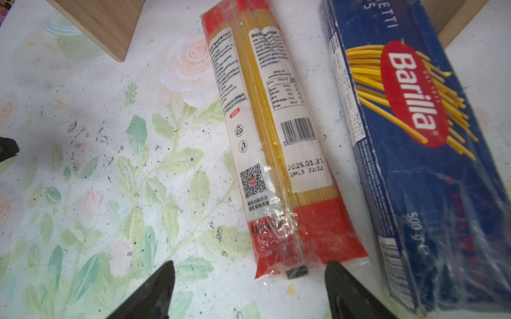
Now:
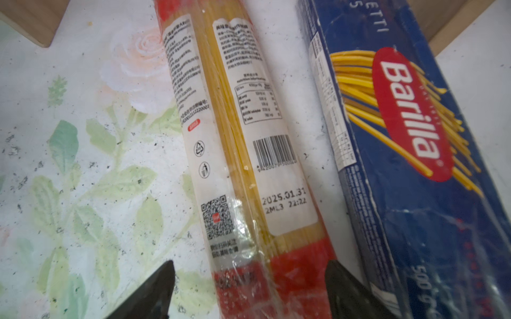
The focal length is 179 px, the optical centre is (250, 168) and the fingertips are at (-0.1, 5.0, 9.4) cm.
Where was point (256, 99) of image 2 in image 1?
[283, 90]
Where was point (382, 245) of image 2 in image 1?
[385, 201]
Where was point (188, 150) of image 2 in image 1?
[230, 132]
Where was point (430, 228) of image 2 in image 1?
[423, 183]
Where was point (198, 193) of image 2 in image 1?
[238, 164]
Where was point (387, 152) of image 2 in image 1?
[391, 126]
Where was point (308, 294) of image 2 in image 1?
[323, 237]
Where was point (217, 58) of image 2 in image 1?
[252, 60]
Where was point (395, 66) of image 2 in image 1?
[401, 56]
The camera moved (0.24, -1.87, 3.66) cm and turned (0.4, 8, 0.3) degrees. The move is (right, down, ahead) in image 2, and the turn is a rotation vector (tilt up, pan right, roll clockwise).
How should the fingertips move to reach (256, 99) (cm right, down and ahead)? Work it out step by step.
In image 1: (283, 90)
Lens distortion: small
Corrected for the turn = (283, 90) rotated by (-0.4, -8, -0.3) degrees = (257, 93)
Disparity in y = 93 − 99 = -6 px, too small to triangulate
Depth ≈ 12.7 cm
Right of the camera ≈ 0.4 cm
Down from the camera ≈ -4.6 cm
Offset = (right, down, depth) − fingertips = (0.4, -4.6, 12.7) − (-0.1, 5.0, 9.4) = (0.5, -9.6, 3.3) cm
Between the fingers? no
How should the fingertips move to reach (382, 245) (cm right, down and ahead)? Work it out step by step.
In image 1: (385, 201)
Lens distortion: small
Corrected for the turn = (385, 201) rotated by (-0.4, -8, -0.3) degrees = (350, 199)
Disparity in y = 199 − 245 = -46 px
Pixels from centre = 199 − 168 = 31 px
Depth = (focal length × move down − pixels from centre × move ahead) / disparity = (179 × (-1.87) − 31 × 3.66) / (-46) = (-334.73 − 113.46) / (-46) = -448.19 / (-46) = 9.7 cm
Right of the camera ≈ 7.2 cm
Down from the camera ≈ 3.9 cm
Offset = (right, down, depth) − fingertips = (7.2, 3.9, 9.7) − (-0.1, 5.0, 9.4) = (7.3, -1.1, 0.3) cm
Between the fingers? no
